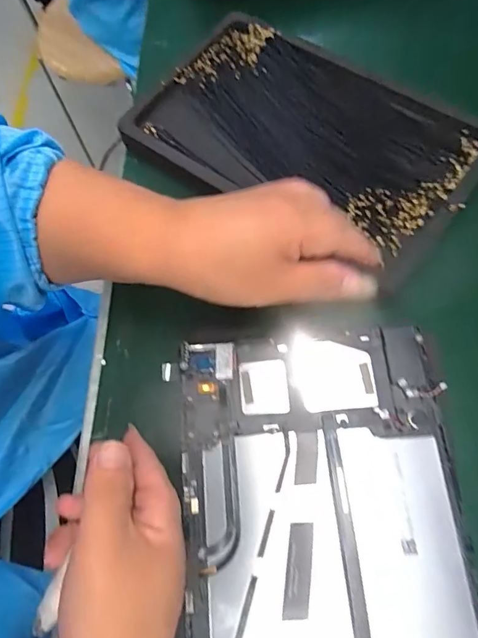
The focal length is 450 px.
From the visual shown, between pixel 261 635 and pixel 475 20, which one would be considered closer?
pixel 261 635

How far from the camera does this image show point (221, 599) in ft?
0.77

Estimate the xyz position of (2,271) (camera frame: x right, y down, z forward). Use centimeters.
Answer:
(-12.9, -2.5, 23.7)

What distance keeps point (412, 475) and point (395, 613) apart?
0.225 feet

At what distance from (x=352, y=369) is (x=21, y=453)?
0.705ft

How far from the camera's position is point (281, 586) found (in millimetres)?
233

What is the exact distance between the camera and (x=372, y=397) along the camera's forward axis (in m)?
0.27

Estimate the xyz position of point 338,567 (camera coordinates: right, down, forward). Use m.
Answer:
(0.052, 0.130, 0.236)

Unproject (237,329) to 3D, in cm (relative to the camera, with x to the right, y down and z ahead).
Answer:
(-0.1, 0.7, 29.3)

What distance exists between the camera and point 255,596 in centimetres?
23.3

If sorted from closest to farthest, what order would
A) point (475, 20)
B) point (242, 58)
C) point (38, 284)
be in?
1. point (38, 284)
2. point (242, 58)
3. point (475, 20)

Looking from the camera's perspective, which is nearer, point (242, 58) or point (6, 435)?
point (6, 435)

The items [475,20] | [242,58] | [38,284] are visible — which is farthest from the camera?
[475,20]

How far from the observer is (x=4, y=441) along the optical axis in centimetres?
27.0

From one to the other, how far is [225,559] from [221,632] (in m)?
0.03

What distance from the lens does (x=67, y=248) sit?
9.66 inches

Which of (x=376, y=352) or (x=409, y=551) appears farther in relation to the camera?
(x=376, y=352)

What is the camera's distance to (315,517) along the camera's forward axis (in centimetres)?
24.4

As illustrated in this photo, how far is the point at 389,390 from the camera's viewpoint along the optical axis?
269 mm

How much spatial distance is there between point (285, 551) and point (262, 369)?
10.2 cm

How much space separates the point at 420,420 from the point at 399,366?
3.3cm

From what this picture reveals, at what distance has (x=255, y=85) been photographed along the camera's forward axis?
362 mm

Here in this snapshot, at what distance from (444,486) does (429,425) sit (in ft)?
0.11
